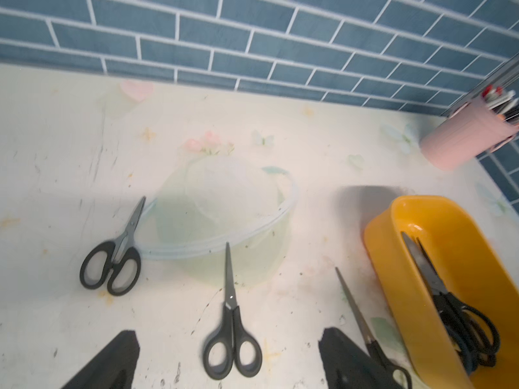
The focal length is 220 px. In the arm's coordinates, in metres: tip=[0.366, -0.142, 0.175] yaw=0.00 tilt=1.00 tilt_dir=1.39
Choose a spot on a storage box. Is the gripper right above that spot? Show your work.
Storage box: at (396, 286)
Spot straight below the gripper: (189, 334)
Gap right in the picture ≈ 0.262 m
Gap up in the picture ≈ 0.049 m
Picture right, in the arm's axes = (cos(yaw), sin(yaw)) = (cos(0.00), sin(0.00)) = (1.000, 0.000)
Picture up, in the arm's axes = (-sin(yaw), cos(yaw)) = (0.000, 1.000)
Move = gap right · picture right + gap up · picture up = 0.262 · (1.000, 0.000) + 0.049 · (0.000, 1.000) = (0.262, 0.049) m
Target = tip + move = (0.366, -0.142) + (0.262, 0.049) = (0.628, -0.093) m
Distance to move = √(0.262² + 0.049²) = 0.267 m
Lined up (within 0.02 m)? 0.267 ≥ 0.02, so no
